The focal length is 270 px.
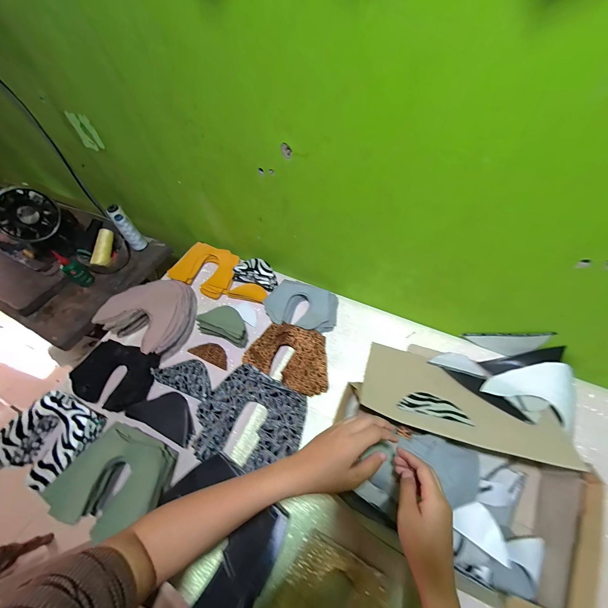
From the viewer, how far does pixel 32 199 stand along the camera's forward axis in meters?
0.69

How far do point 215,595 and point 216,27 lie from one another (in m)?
0.78

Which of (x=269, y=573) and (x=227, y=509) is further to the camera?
(x=269, y=573)

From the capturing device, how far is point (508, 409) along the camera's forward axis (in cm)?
45.8

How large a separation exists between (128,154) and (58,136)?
6.98 inches

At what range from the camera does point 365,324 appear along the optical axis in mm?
635

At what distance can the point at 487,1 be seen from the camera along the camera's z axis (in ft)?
0.78

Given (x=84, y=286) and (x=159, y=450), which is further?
(x=84, y=286)

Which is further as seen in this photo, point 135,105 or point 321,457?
point 135,105

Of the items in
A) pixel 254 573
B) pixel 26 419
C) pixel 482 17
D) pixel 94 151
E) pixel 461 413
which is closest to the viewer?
pixel 482 17

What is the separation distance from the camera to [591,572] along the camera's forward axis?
0.31m

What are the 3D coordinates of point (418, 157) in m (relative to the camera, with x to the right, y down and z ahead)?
(0.154, -0.197, 0.362)

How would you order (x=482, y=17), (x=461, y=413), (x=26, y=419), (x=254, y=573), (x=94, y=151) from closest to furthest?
(x=482, y=17)
(x=254, y=573)
(x=461, y=413)
(x=26, y=419)
(x=94, y=151)

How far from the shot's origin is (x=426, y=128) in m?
0.33

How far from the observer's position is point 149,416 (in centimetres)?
53.7

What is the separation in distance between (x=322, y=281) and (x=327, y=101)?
1.321 feet

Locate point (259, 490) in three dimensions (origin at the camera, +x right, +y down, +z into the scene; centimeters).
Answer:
(-5.2, 21.5, 31.1)

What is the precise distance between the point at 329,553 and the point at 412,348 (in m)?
0.39

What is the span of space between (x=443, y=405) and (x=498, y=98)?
432 millimetres

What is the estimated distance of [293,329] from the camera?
1.935ft

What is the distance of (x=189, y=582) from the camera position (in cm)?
40.1

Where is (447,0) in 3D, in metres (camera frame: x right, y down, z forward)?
(0.133, -0.283, 0.250)

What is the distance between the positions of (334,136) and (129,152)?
584 mm
